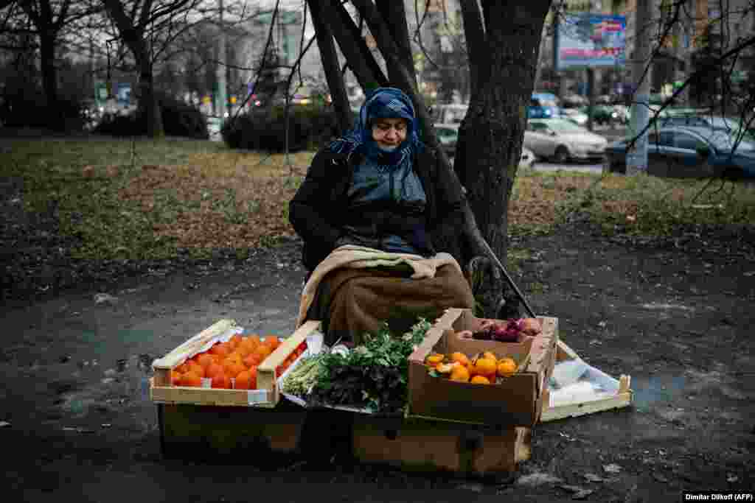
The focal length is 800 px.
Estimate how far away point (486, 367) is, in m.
3.682
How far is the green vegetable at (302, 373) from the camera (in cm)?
386.3
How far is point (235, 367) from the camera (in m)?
3.979
